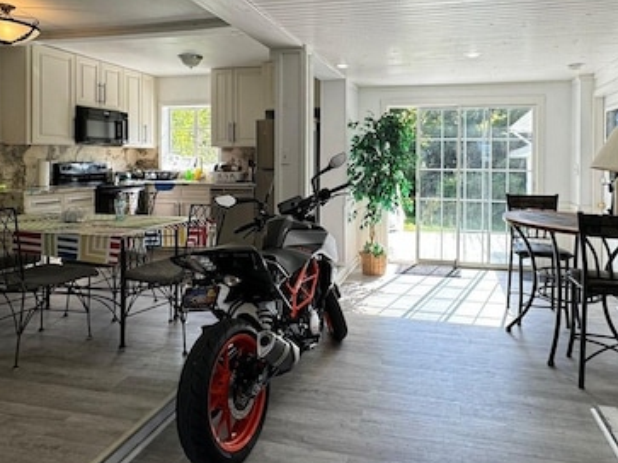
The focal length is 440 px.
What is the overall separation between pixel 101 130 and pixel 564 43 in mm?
4967

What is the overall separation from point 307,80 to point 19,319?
2745 mm

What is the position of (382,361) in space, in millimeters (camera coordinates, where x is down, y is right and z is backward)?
(773, 476, -2838)

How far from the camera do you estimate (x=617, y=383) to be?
8.06 ft

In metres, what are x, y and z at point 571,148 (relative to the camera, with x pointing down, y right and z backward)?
(-0.96, 3.03, -4.65)

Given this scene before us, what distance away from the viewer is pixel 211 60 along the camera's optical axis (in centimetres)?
503

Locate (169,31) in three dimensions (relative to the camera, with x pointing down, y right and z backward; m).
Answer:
(-1.83, -1.24, -3.86)

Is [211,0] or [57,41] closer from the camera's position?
[211,0]

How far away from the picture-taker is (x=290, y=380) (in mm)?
2674

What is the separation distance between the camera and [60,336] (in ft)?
11.2

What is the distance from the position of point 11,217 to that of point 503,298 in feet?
12.9

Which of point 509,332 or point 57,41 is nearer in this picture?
point 509,332

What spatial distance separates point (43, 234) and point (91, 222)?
338mm

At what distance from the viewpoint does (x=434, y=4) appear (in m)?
2.38

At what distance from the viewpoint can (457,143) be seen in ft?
16.7

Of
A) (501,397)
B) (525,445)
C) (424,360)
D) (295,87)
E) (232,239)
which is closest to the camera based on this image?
(525,445)

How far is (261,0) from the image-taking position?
248 centimetres

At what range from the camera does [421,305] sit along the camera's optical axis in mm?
3870

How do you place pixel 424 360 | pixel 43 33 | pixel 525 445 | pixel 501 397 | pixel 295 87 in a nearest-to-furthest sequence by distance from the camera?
pixel 525 445 < pixel 501 397 < pixel 424 360 < pixel 295 87 < pixel 43 33

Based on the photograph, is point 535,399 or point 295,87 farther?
point 295,87

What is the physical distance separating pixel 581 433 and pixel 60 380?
2713 millimetres

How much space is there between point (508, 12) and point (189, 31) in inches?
107

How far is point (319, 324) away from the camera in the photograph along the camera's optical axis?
3330 mm
